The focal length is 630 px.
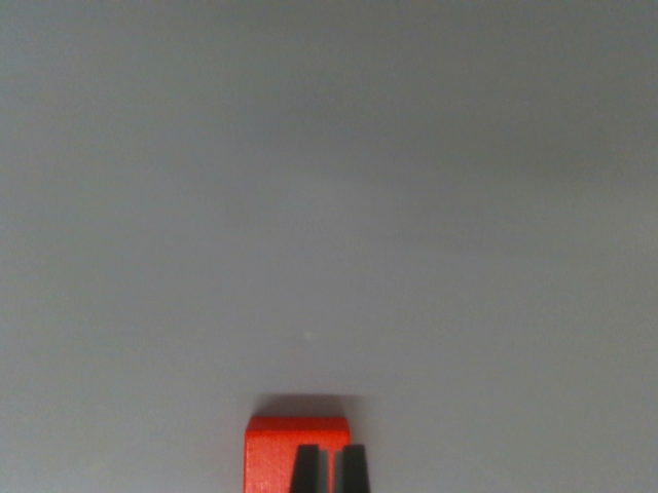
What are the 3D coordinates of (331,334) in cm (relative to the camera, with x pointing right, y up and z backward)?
(-0.1, -3.7, -28.5)

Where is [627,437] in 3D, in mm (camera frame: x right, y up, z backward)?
(134, -84, -289)

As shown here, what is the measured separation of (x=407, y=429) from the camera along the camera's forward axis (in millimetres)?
287

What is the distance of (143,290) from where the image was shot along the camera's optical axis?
0.918 ft

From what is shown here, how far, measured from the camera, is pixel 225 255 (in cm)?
28.1

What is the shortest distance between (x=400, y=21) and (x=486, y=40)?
3.9 cm

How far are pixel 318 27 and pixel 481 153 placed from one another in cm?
9.2

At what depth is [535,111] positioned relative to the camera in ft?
0.931

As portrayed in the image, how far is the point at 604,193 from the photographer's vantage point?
286 mm

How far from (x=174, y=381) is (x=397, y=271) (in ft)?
0.366

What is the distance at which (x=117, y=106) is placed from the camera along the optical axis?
10.84 inches

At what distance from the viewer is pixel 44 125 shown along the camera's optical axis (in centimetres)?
27.4

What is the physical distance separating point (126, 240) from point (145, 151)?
40mm

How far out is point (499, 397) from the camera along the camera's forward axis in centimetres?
28.8

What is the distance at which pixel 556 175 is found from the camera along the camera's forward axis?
28.5 centimetres

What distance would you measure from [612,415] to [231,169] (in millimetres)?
205

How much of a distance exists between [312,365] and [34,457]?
12.7 centimetres

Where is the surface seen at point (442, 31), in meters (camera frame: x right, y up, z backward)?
(0.048, 0.099, -0.280)
